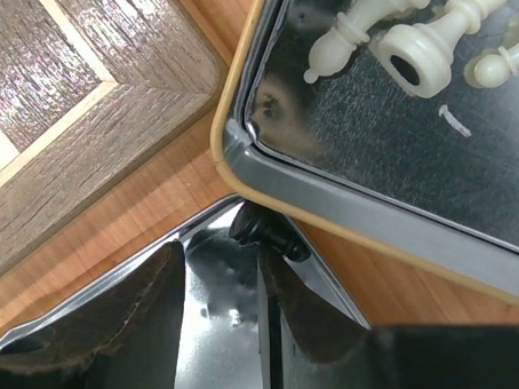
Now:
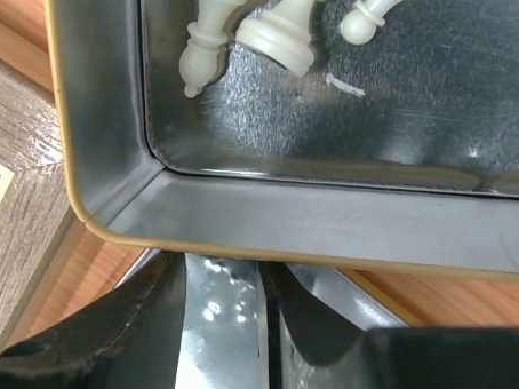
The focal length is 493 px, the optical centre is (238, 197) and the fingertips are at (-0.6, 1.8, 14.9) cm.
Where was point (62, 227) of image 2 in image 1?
[144, 155]
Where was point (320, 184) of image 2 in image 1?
[397, 206]
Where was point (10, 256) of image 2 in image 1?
[74, 168]
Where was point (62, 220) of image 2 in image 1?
[148, 148]
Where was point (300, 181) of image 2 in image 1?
[379, 197]
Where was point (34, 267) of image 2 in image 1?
[94, 188]
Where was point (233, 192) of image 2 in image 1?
[313, 187]
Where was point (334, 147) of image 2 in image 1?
[423, 175]
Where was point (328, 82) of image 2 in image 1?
[440, 113]
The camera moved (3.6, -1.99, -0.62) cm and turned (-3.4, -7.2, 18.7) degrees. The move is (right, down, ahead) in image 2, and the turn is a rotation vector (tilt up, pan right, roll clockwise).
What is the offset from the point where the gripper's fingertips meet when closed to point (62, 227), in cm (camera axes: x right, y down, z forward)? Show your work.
In image 1: (144, 155)
Lens distortion: small
With the camera's turn undone = (144, 155) rotated by (3.4, 7.2, -18.7) degrees = (193, 149)
Parallax in x = 193 - 62 = 131 px
Pixels from centre = 193 - 238 = -45 px
Depth = (focal length × move right - pixels from centre × move ahead) / parallax = (493 × 3.6 - (-45) × (-0.62)) / 131 = (1774.8 - 27.9) / 131 = 1746.9 / 131 = 13.3 cm
Right of the camera = (x - centre x) × depth / focal length = (62 - 238) × 13.3 / 493 = -4.7 cm
Down from the camera = (y - centre y) × depth / focal length = (227 - 197) × 13.3 / 493 = 0.8 cm
Offset = (right, down, depth) - fingertips = (-4.7, 0.8, 13.3) - (-0.6, 1.8, 14.9) = (-4.1, -1.0, -1.6) cm
Between the fingers? no
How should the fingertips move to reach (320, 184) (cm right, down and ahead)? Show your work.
In image 1: (397, 206)
Lens distortion: small
With the camera's turn undone = (397, 206) rotated by (3.4, 7.2, -18.7) degrees = (458, 112)
Parallax in x = 458 - 320 = 138 px
Pixels from centre = 458 - 238 = 220 px
Depth = (focal length × move right - pixels from centre × move ahead) / parallax = (493 × 3.6 - 220 × (-0.62)) / 138 = (1774.8 - (-136.4)) / 138 = 1911.2 / 138 = 13.8 cm
Right of the camera = (x - centre x) × depth / focal length = (320 - 238) × 13.8 / 493 = 2.3 cm
Down from the camera = (y - centre y) × depth / focal length = (184 - 197) × 13.8 / 493 = -0.4 cm
Offset = (right, down, depth) - fingertips = (2.3, -0.4, 13.8) - (-0.6, 1.8, 14.9) = (2.9, -2.2, -1.1) cm
Between the fingers? no
